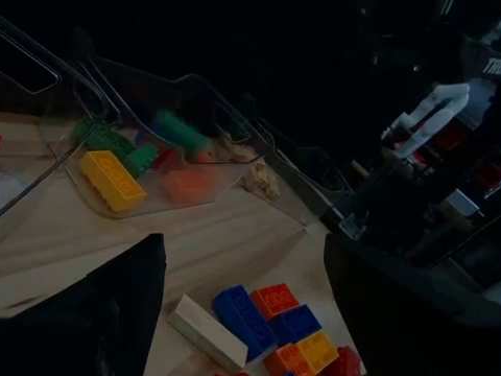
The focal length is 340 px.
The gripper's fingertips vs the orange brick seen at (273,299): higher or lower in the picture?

higher

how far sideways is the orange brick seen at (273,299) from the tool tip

right 5.1cm

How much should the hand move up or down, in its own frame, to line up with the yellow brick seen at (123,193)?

down 6.3cm

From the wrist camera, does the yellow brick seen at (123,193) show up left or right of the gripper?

left

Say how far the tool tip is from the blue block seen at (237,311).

23.9cm

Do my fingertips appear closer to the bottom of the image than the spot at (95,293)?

no

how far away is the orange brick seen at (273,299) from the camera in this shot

37.1cm

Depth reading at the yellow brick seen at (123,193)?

34.0cm

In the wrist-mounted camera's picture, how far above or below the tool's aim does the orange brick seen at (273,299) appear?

down 18.2cm

